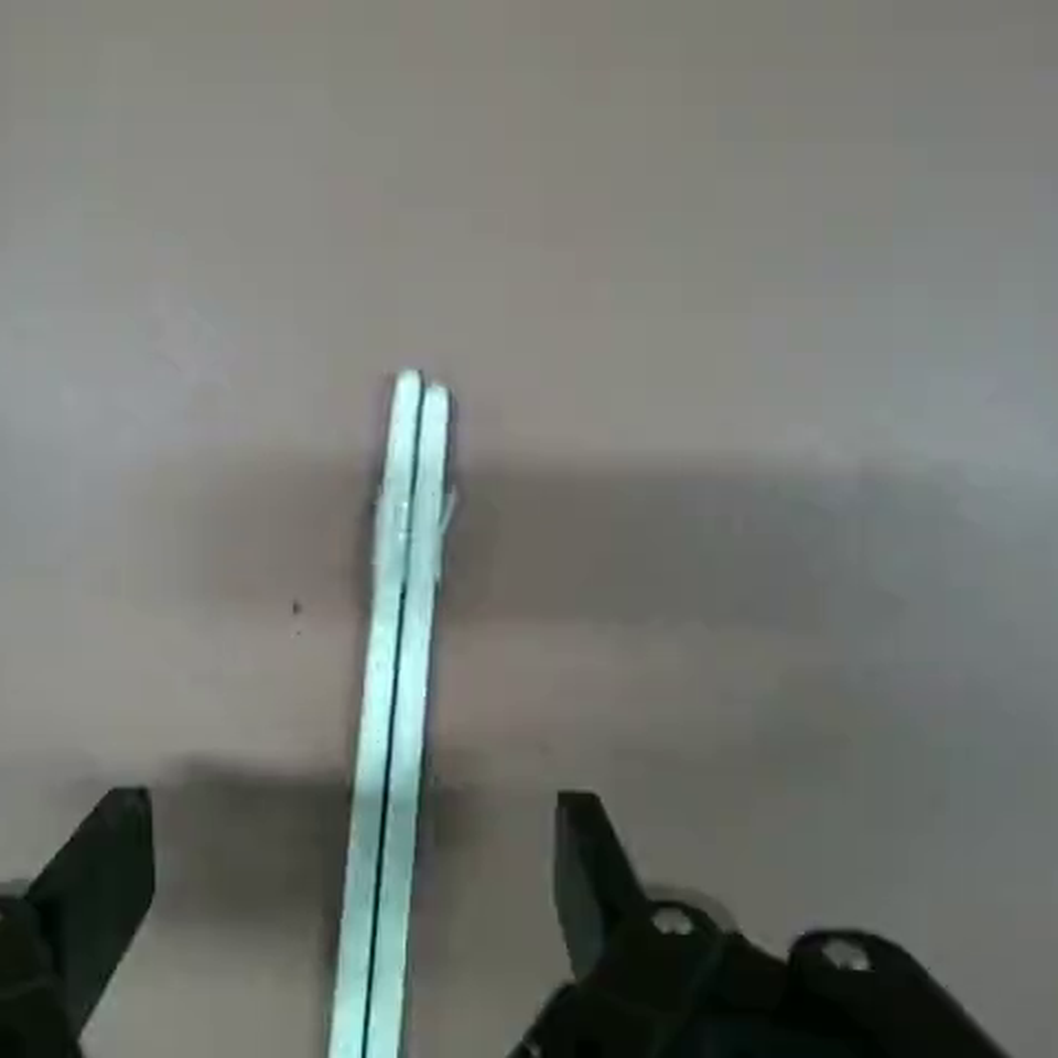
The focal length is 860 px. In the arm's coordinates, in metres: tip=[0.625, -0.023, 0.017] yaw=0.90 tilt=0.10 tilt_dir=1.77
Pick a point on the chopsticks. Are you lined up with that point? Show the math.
Chopsticks: pixel (402, 662)
Spot straight below the gripper: (358, 791)
Error right in the picture ≈ 0.009 m
Error up in the picture ≈ 0.026 m
Picture right, in the arm's axes = (cos(yaw), sin(yaw)) = (cos(0.90), sin(0.90)) = (0.622, 0.783)
Picture up, in the arm's axes = (-sin(yaw), cos(yaw)) = (-0.783, 0.622)
Move = error right × picture right + error up × picture up = 0.009 × (0.622, 0.783) + 0.026 × (-0.783, 0.622) = (-0.015, 0.023) m
Goal = tip + move = (0.625, -0.023) + (-0.015, 0.023) = (0.610, 0.000) m
Length of the move = √((-0.015)² + 0.023²) = 0.027 m
Lined up (within 0.02 m)? 0.027 ≥ 0.02, so no
